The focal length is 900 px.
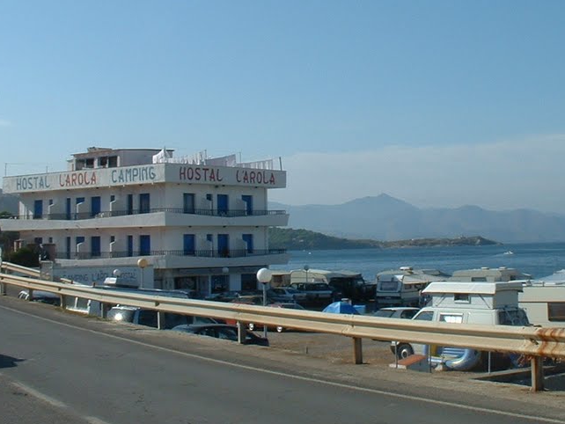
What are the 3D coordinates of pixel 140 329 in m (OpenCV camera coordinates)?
(-3.34, 2.76, 21.54)

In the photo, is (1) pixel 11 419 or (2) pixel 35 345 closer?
(1) pixel 11 419

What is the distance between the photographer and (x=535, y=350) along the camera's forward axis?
36.5ft

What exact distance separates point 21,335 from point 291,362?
7505mm

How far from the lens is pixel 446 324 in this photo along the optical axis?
12438mm

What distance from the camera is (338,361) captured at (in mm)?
15513

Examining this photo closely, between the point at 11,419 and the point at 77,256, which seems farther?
the point at 77,256

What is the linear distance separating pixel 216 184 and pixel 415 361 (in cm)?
4445

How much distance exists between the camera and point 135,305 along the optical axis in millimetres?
22037

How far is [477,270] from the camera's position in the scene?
157ft

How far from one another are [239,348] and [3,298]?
17452mm

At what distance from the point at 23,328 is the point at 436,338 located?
12201 mm

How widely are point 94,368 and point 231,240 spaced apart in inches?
1972

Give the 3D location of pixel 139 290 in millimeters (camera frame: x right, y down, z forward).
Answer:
(-5160, 2837, 32978)

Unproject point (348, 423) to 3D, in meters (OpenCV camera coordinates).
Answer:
(0.71, 2.25, 9.67)

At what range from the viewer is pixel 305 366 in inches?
577

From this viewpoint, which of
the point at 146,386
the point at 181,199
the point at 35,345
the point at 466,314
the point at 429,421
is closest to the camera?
the point at 429,421

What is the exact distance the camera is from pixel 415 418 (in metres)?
9.89

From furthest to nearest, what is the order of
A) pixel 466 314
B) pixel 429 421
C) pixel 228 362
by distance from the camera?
pixel 466 314 → pixel 228 362 → pixel 429 421

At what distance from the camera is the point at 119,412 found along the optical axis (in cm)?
1049

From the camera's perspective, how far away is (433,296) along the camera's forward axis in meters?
31.8

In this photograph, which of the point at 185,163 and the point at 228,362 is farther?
the point at 185,163

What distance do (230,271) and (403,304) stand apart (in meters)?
13.0
